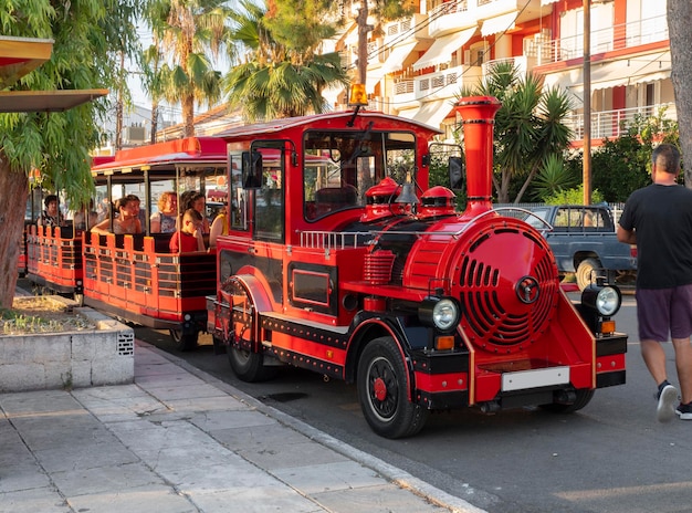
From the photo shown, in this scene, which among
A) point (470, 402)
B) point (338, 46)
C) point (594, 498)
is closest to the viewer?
point (594, 498)

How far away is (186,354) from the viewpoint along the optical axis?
10.9m

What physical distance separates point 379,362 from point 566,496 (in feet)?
6.08

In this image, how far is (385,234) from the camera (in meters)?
7.28

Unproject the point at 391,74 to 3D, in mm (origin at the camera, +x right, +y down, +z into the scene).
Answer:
(2166, -8584, 41625)

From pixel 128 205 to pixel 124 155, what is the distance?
0.76 meters

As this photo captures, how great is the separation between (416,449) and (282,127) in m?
3.17

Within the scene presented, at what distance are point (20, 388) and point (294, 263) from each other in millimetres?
2677

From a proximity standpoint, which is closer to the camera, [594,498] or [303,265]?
[594,498]

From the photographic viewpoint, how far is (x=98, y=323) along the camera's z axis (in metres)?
8.87

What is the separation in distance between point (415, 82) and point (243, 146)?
29.3 metres

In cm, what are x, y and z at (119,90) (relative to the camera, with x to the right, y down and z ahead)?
(-264, -194, 1030)

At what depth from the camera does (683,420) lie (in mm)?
6938

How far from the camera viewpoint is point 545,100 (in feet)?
79.0

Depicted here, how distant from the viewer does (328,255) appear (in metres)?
7.45

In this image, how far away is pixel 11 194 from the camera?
960 cm

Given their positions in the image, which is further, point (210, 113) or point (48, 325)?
point (210, 113)

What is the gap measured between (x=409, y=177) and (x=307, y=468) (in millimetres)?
3799

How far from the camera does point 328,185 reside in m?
8.28

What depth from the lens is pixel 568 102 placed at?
24.5 metres

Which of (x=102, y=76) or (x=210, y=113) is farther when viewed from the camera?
(x=210, y=113)

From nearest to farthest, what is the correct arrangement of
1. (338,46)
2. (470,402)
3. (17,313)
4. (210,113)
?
1. (470,402)
2. (17,313)
3. (338,46)
4. (210,113)

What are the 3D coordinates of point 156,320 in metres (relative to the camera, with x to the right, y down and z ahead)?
(-2.33, 0.78, 10.85)
